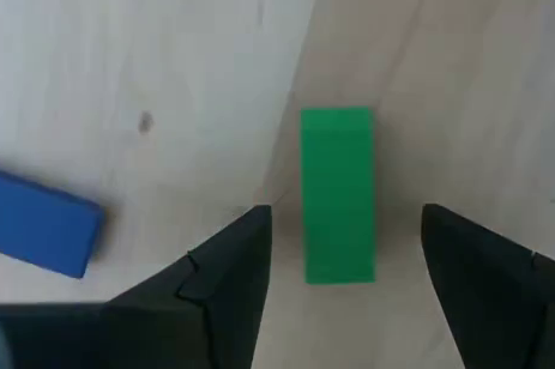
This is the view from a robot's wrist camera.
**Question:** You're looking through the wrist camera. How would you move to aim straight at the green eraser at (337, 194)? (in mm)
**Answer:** 4 to the left; 9 up

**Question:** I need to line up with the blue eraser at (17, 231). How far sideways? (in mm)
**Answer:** 97 to the left

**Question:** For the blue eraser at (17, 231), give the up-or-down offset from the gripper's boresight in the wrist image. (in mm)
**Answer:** 4 down

